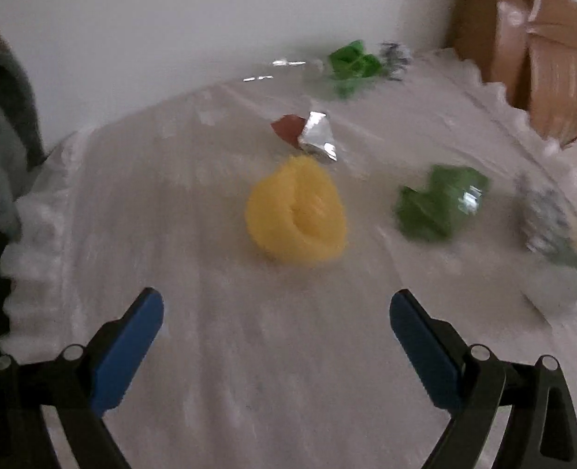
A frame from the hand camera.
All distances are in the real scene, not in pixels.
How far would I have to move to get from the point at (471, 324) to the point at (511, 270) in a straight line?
The distance is about 7.3cm.
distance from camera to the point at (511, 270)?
Depth: 20.3cm.
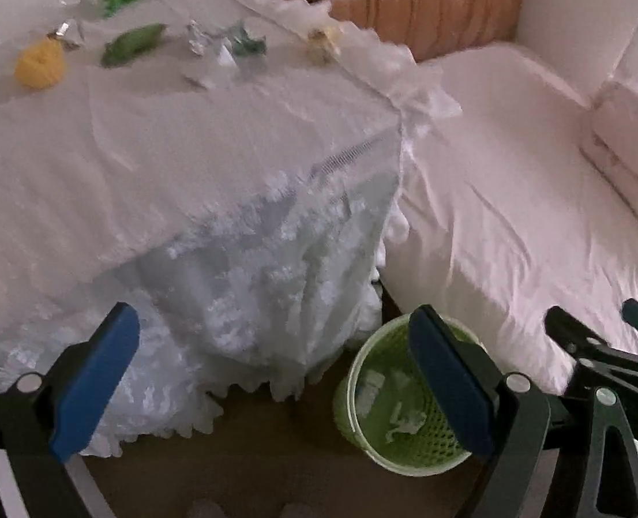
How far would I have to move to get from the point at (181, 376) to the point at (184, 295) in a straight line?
The distance is about 26.0cm.
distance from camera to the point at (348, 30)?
Depth: 43.5cm.
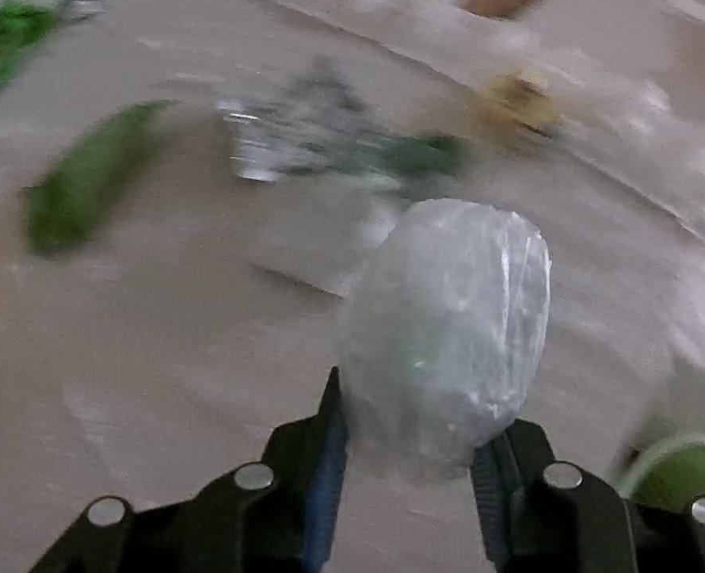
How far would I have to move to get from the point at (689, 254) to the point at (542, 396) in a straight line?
The distance is about 13.8cm.
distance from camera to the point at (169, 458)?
Depth: 18.9cm.
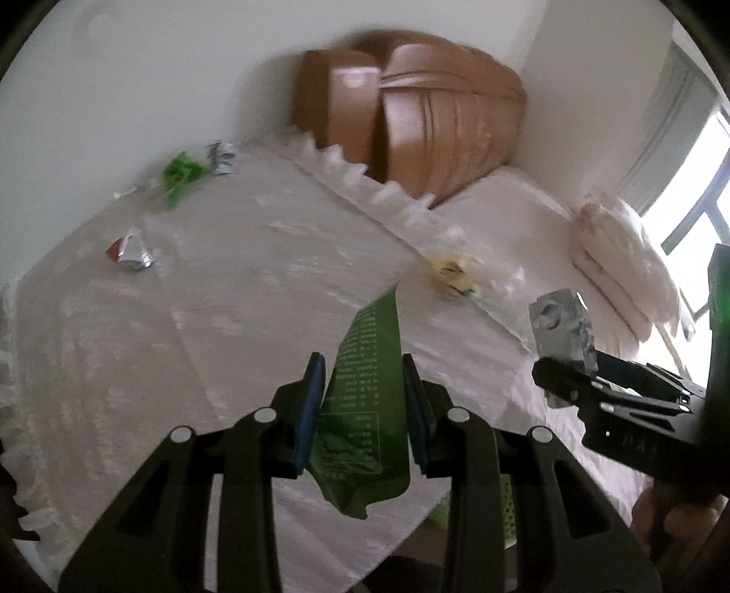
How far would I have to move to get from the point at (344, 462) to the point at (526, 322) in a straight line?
The distance is about 31.9cm.
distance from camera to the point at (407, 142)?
Depth: 57.2cm.
